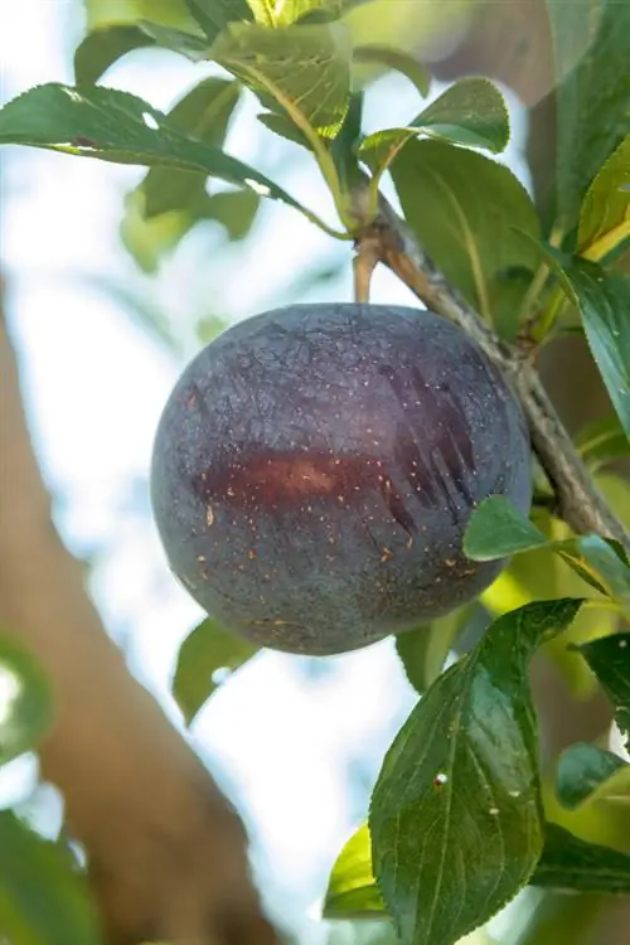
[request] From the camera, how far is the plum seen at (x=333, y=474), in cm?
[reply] 23.6
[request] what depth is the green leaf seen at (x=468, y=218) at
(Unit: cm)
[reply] 29.9
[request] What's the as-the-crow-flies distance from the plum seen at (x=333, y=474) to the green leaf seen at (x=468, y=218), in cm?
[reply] 8.2
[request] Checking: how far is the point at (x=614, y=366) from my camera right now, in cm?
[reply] 23.2
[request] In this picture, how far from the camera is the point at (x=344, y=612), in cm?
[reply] 24.6
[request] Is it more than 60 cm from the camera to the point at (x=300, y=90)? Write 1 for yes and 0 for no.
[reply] 0
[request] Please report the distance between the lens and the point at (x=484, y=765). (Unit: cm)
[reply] 23.2
